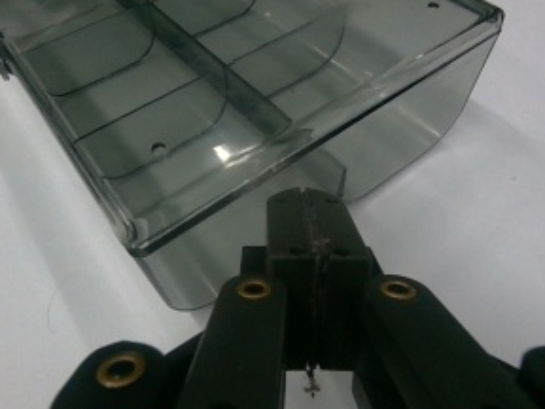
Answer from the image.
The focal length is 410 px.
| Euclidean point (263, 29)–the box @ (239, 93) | 0.052 meters |
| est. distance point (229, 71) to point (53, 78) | 0.080 meters |
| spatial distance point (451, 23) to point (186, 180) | 0.103 meters |
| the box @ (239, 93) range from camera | 0.171 meters |
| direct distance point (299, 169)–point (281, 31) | 0.129 meters |
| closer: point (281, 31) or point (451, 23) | Point (451, 23) |
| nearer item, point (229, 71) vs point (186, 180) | Point (186, 180) |
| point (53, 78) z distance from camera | 0.180 meters |
